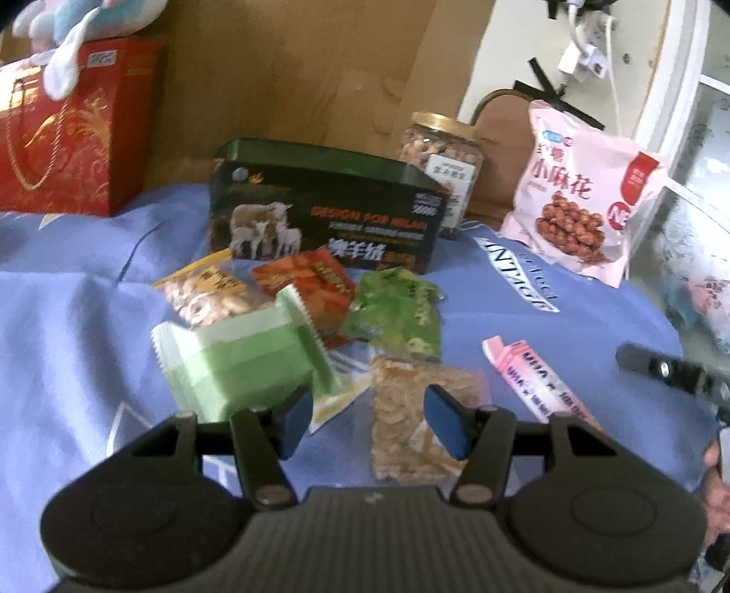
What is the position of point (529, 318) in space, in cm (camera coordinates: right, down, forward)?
(15.1, 0.5, 30.5)

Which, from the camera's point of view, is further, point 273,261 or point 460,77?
point 460,77

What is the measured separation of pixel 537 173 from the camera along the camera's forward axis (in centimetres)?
43.3

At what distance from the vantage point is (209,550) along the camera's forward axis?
0.04 metres

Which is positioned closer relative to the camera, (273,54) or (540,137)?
(273,54)

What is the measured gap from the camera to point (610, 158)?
36.2 centimetres

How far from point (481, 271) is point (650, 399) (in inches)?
9.32

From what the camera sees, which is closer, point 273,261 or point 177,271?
point 177,271

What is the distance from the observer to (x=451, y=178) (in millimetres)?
378

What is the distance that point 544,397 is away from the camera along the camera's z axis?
8.01 inches

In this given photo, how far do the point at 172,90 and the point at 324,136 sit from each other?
0.22 meters

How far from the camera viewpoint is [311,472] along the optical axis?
0.14 metres

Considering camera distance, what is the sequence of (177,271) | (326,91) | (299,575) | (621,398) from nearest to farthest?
(299,575) < (177,271) < (621,398) < (326,91)

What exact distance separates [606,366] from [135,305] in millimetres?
401

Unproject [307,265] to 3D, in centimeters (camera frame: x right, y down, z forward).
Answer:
(-5.0, -3.7, 25.4)

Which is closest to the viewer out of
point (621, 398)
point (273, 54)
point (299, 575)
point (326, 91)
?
point (299, 575)

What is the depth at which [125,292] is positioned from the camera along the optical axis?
192mm

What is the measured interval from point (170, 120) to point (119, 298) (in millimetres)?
291

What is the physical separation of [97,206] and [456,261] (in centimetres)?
40.0

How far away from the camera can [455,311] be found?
0.28 metres

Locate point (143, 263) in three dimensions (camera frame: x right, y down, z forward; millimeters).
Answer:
(-179, -39, 220)

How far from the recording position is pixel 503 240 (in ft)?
1.49

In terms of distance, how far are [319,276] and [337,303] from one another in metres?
0.03
